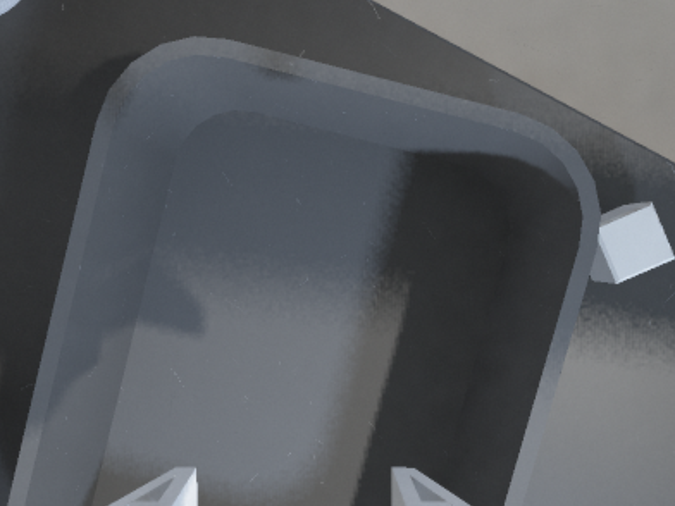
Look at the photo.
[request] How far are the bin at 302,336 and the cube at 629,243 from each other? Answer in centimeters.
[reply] 14.8cm
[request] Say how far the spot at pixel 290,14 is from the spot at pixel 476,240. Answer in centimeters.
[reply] 13.6cm
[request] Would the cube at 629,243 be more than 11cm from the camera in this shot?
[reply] yes
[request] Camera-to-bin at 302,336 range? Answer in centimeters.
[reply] 28.5cm
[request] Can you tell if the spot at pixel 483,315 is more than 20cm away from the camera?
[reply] yes
